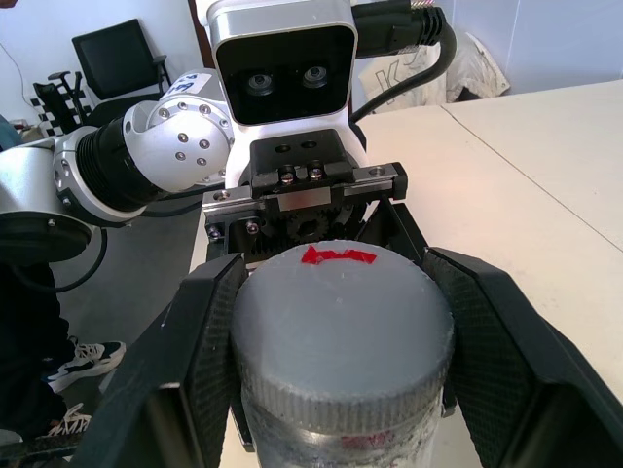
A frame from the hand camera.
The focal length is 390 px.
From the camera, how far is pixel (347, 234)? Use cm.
15.2 centimeters

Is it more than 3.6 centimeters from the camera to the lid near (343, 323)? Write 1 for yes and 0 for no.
1

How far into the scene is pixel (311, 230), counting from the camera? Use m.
0.149 meters

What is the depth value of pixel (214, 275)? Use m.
0.078 meters

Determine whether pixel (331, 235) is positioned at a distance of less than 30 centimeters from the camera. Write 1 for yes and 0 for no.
1

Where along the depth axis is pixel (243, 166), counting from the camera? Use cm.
15.3 centimeters

